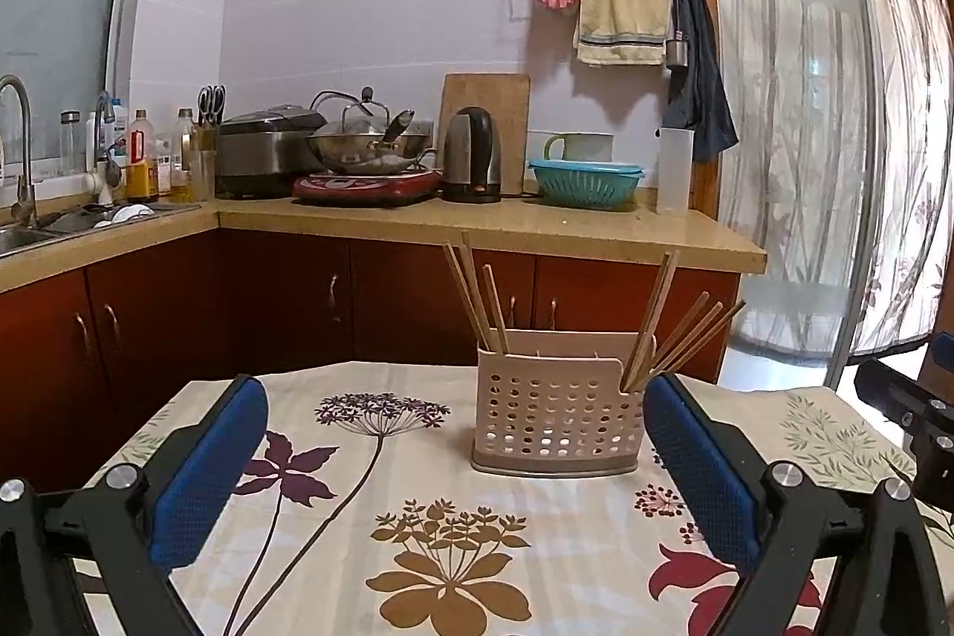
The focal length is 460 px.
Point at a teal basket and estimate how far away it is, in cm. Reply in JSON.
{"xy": [566, 181], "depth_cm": 104.2}
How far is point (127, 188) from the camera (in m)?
1.073
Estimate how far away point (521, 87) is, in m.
1.244
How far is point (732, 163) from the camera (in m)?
1.299
